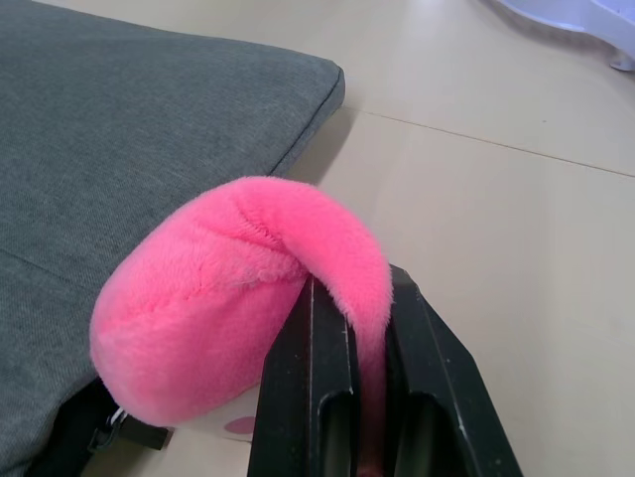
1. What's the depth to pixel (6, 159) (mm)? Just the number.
158
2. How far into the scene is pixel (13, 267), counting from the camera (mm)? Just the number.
124
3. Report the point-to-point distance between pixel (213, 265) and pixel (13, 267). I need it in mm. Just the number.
93
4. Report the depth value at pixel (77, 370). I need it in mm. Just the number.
107
